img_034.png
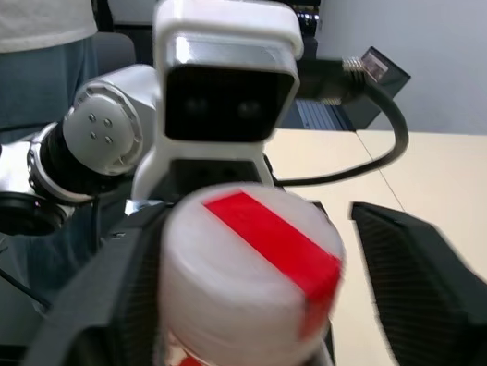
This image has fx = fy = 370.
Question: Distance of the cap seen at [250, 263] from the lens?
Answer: 8.0 cm

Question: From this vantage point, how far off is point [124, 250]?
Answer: 7.1 cm

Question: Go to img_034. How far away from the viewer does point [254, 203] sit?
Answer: 9.5 cm

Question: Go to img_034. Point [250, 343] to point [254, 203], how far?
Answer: 3.4 cm

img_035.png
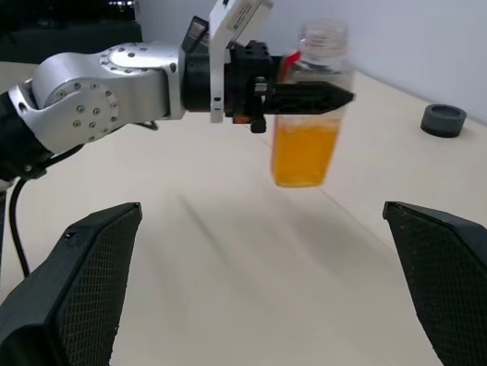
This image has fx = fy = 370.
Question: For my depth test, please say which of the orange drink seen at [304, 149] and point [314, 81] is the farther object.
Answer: The orange drink seen at [304, 149]

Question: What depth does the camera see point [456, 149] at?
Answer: 56.7 cm

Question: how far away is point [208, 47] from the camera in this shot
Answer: 28.5 cm

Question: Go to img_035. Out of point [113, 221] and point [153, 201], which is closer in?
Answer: Point [113, 221]

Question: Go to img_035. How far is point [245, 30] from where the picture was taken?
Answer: 26.7 cm

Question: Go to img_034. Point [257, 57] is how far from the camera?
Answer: 10.6 cm

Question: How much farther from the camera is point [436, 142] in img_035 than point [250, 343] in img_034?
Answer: 50.6 cm

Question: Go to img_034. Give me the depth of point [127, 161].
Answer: 23.9 cm

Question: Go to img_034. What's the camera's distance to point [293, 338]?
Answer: 7.9 cm

